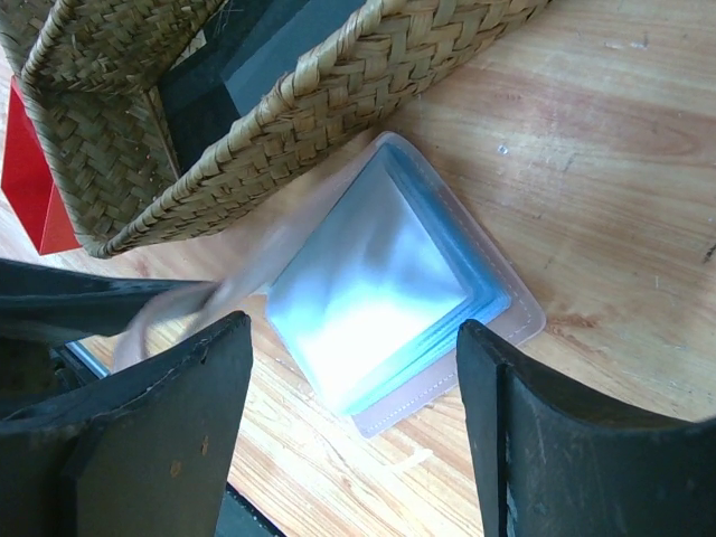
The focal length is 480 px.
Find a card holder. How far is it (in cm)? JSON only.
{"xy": [375, 267], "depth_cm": 18.0}
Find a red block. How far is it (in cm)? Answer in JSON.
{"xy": [29, 189], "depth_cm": 33.5}
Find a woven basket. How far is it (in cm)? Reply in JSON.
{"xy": [92, 49], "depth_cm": 20.2}
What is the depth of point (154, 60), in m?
0.23
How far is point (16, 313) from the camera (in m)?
0.14
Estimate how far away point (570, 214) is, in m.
0.15
